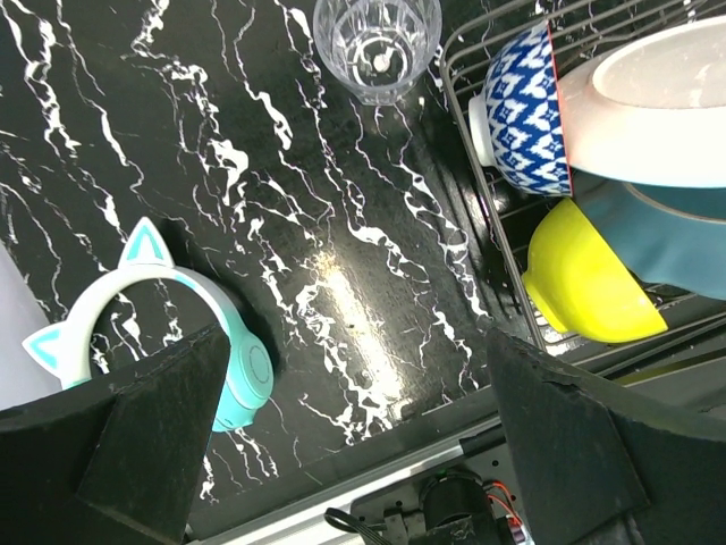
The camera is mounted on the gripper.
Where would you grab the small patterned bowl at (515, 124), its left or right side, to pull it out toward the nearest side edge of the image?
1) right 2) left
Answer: 1
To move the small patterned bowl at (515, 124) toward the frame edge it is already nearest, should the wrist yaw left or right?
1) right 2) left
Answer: 2
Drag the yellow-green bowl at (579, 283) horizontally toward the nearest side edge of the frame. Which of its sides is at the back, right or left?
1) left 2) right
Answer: 1
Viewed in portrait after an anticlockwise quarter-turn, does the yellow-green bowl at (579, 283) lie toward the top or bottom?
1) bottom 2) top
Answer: 2
